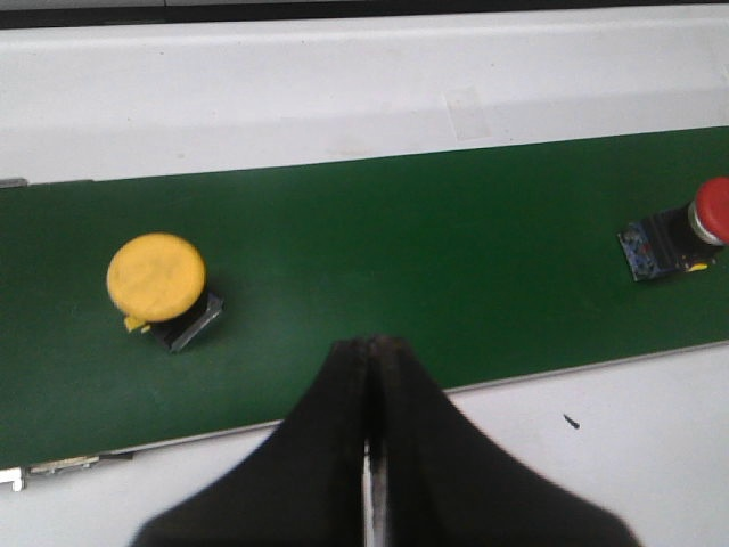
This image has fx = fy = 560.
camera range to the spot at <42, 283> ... 29.3 centimetres
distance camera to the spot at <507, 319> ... 32.7 centimetres
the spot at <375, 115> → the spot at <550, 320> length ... 20.7 centimetres
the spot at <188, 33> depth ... 43.4 centimetres
